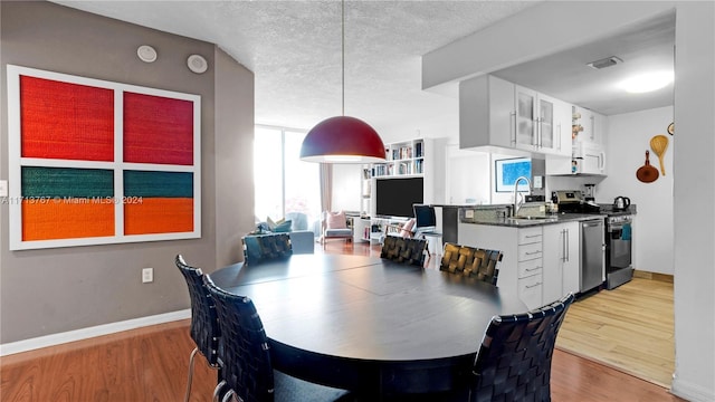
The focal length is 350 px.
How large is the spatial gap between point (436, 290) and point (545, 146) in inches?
114

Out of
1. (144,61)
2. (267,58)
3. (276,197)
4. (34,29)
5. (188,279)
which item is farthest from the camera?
(276,197)

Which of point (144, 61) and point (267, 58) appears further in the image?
point (267, 58)

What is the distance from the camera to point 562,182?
4934mm

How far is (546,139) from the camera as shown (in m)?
3.78

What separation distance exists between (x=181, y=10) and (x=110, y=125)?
1091 millimetres

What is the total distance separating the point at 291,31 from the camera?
308cm

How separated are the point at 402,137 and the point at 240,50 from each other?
14.3ft

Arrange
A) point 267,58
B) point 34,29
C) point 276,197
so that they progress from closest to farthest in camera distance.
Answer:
point 34,29 < point 267,58 < point 276,197

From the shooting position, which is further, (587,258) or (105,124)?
(587,258)

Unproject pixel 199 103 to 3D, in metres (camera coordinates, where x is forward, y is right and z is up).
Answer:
(3.29, -1.48, 0.92)

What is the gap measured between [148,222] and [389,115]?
178 inches

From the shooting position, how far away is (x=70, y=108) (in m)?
2.69

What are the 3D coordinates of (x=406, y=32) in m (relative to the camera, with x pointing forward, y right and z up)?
(3.06, 0.42, 1.47)

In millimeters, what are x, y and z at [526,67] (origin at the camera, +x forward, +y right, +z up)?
(2969, 1436, 1133)

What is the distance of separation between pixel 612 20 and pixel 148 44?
3.59 metres

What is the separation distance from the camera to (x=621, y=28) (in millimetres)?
2299

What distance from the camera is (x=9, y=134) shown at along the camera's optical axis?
2.47 m

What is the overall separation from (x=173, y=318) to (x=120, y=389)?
1159 millimetres

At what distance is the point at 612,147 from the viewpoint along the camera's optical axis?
495 cm

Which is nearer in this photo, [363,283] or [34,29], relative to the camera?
[363,283]

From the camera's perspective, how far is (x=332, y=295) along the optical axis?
155cm

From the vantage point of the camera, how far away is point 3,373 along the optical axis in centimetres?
222
